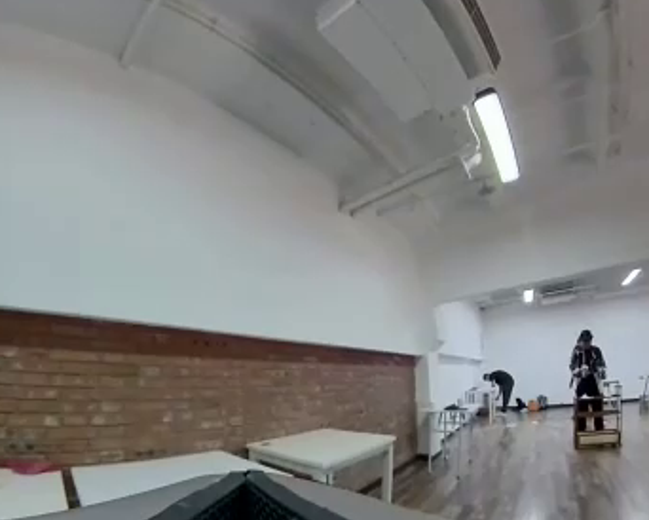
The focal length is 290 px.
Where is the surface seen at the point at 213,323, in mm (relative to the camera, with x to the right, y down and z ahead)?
(-570, 319, 1382)

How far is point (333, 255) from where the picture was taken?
252.0cm

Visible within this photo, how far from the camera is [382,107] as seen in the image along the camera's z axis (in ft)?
8.33

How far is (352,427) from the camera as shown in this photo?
228.9 cm

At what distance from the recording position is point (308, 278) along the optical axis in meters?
2.15

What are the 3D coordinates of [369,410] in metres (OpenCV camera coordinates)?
(0.492, 1.426, 2.577)

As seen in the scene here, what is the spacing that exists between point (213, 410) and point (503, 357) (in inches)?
250.50

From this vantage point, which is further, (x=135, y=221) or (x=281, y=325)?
(x=281, y=325)

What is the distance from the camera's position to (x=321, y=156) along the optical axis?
274.3 centimetres

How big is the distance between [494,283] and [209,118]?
3482 mm

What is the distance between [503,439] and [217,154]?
5508 mm

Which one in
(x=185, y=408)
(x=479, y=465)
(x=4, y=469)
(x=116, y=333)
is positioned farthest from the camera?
(x=479, y=465)

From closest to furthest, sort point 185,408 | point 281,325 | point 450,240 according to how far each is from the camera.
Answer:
point 185,408 < point 281,325 < point 450,240

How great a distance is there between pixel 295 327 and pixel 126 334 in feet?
3.53

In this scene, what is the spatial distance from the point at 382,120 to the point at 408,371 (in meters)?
2.84

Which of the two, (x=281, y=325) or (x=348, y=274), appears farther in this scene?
(x=348, y=274)

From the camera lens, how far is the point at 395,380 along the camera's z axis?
3172 millimetres

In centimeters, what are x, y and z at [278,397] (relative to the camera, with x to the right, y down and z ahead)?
(-28.1, 90.4, 173.0)

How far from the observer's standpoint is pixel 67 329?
89.3cm

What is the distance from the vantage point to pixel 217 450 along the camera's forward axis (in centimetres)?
125.4

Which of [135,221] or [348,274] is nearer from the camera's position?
[135,221]

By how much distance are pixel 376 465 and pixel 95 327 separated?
280.4cm

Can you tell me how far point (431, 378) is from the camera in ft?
11.83
